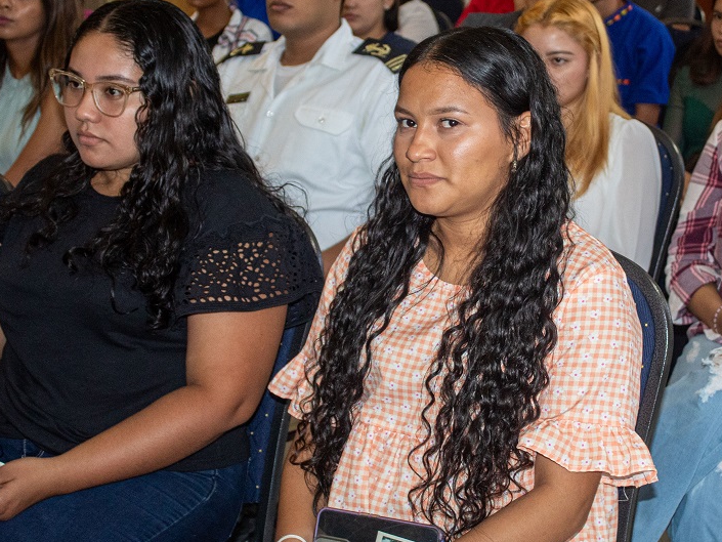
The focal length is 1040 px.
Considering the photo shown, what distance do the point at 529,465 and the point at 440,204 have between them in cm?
34

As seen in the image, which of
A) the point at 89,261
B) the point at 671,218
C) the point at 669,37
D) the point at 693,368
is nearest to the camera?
the point at 89,261

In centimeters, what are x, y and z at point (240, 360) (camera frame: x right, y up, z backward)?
(-17, -13, -150)

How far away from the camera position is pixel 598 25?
244 cm

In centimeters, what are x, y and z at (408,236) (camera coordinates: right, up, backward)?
(6, 5, -142)

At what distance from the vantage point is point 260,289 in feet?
4.90

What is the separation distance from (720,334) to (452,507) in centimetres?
96

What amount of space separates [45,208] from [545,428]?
0.88 metres

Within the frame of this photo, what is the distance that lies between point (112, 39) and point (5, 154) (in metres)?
1.52

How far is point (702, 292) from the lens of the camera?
82.6 inches

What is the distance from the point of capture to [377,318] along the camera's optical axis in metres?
1.38

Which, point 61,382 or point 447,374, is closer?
point 447,374

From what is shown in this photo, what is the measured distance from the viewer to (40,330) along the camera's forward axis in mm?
1589

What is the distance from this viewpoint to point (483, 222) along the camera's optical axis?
1.36 metres

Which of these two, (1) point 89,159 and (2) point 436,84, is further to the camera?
(1) point 89,159

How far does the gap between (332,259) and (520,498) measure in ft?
4.00

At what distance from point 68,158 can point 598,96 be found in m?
1.24

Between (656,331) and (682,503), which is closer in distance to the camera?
(656,331)

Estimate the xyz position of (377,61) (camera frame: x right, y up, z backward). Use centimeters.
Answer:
(4, 54, -269)

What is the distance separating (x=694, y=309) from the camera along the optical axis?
211 centimetres

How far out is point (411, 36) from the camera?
514 cm

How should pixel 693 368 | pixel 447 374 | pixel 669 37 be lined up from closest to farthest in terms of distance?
pixel 447 374 < pixel 693 368 < pixel 669 37

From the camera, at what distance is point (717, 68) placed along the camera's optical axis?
12.1 ft
